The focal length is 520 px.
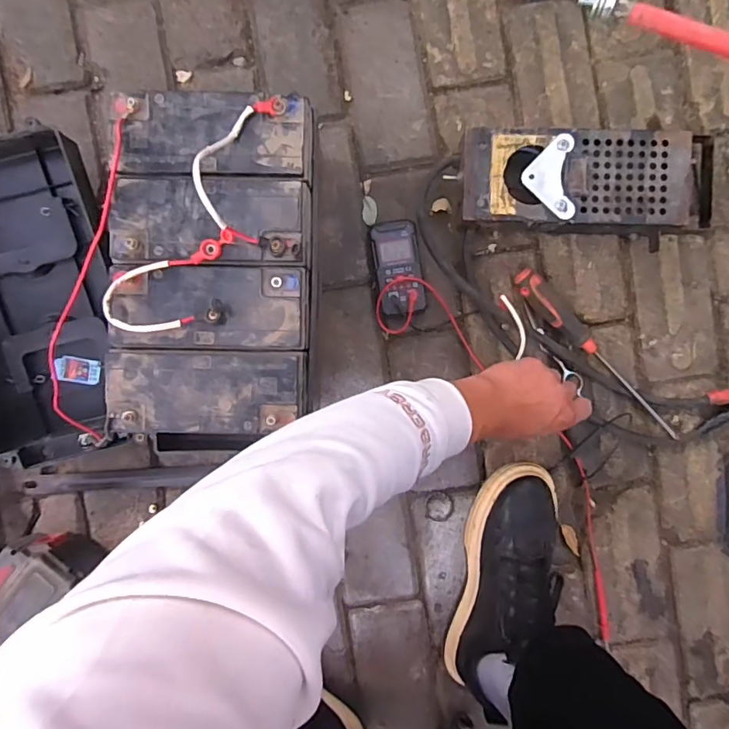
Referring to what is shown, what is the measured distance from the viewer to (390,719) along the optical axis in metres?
0.670

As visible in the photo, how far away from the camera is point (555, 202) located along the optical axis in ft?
1.859

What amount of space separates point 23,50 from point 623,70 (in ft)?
2.343

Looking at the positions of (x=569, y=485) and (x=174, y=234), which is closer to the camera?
(x=174, y=234)

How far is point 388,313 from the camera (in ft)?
2.001

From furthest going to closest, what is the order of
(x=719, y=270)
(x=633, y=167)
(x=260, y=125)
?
1. (x=719, y=270)
2. (x=633, y=167)
3. (x=260, y=125)

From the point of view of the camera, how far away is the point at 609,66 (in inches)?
24.17

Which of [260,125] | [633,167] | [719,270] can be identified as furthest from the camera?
[719,270]

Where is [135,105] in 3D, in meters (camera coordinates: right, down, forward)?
(-0.200, -0.227, 0.450)

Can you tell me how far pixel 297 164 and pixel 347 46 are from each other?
25.9 centimetres

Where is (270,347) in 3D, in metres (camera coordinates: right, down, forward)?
(-0.085, -0.016, 0.466)

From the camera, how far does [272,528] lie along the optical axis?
25.6 centimetres

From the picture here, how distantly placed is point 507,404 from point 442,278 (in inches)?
7.91

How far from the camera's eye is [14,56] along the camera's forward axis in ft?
2.000

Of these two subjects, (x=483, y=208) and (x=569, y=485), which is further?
(x=569, y=485)

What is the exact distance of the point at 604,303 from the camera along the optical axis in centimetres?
63.0

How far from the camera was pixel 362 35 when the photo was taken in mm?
615

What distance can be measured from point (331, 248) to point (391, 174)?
0.380ft

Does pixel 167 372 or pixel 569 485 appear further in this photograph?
pixel 569 485

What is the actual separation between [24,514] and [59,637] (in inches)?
21.76

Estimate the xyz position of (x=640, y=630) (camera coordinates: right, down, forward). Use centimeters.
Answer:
(34.8, 33.5, 65.3)

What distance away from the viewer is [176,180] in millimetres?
456

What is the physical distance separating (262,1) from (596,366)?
23.27 inches
